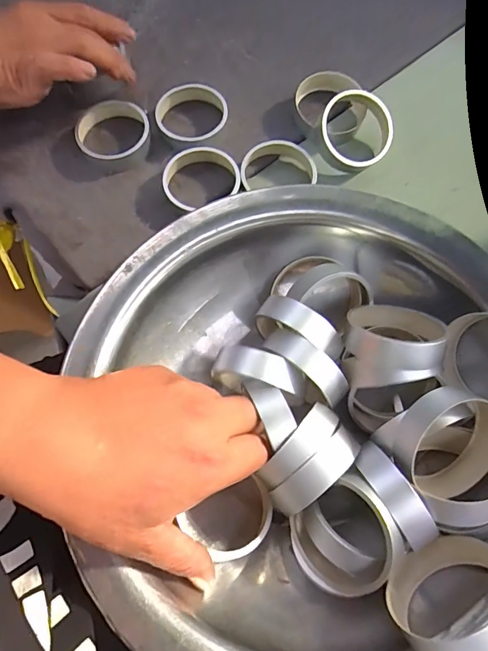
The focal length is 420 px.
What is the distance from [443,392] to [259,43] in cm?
37.1

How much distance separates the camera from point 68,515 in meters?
0.192

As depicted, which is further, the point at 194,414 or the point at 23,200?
the point at 23,200

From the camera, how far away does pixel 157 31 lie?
1.400 feet

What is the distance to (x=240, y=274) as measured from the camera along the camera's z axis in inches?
12.42

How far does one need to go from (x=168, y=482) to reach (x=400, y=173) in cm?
31.4

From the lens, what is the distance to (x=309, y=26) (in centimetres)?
41.3

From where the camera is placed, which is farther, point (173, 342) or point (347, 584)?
point (173, 342)

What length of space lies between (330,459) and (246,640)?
0.110 m

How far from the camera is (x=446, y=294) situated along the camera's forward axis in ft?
1.025

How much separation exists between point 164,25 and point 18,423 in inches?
16.69

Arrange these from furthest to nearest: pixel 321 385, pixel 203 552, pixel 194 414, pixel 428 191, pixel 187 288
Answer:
pixel 428 191 → pixel 187 288 → pixel 321 385 → pixel 203 552 → pixel 194 414

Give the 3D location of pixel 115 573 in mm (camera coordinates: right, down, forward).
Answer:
(-69, 133, 224)

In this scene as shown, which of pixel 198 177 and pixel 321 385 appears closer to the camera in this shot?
pixel 321 385

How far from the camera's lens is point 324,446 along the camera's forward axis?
24.7 centimetres

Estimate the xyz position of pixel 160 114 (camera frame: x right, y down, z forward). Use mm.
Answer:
(-77, -194, 385)

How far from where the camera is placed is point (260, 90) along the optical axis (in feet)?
1.315

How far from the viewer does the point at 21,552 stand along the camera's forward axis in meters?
0.233

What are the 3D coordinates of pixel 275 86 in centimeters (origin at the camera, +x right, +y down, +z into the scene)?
(3.0, -22.8, 39.9)

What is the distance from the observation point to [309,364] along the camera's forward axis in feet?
0.892

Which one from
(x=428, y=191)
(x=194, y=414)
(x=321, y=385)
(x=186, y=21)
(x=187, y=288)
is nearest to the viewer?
(x=194, y=414)

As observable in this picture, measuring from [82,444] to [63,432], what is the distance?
0.011 meters

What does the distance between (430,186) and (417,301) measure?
114 mm
